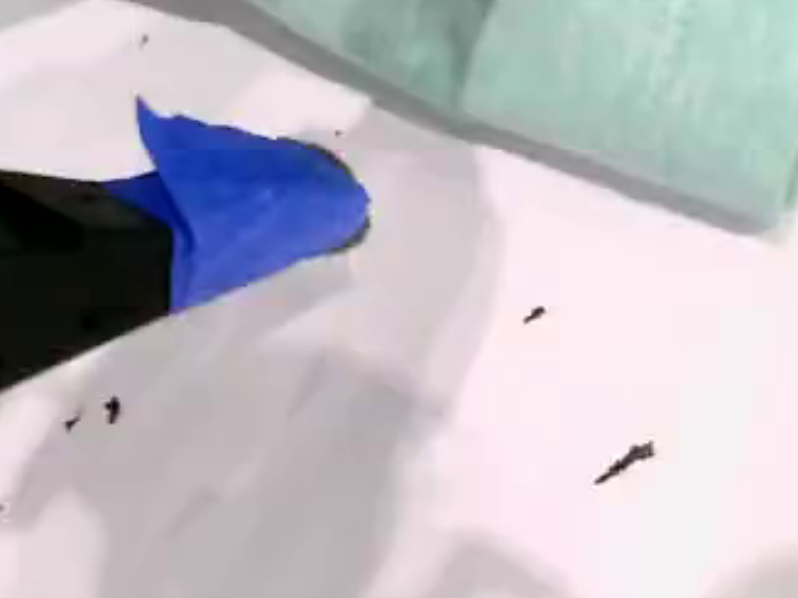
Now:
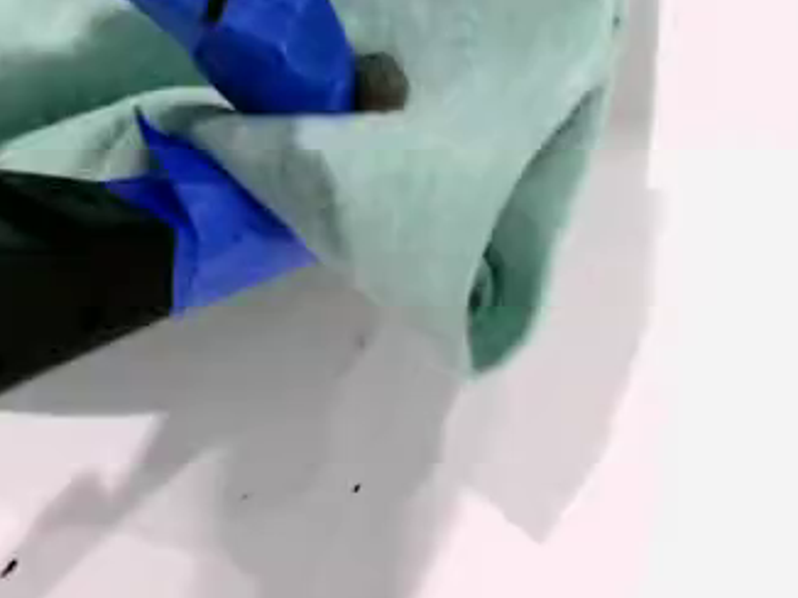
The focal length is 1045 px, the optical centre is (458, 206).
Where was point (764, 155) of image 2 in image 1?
out of view
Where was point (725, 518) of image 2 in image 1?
out of view
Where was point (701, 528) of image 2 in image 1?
out of view
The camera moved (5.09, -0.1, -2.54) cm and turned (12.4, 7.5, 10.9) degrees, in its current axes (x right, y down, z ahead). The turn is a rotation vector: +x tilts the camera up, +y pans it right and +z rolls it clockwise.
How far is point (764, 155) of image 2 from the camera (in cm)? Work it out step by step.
Same point in image 1: out of view, so can't triangulate
Estimated depth ~ 15.1 cm
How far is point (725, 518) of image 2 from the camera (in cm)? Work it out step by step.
Same point in image 1: out of view, so can't triangulate
Estimated depth ~ 13.6 cm
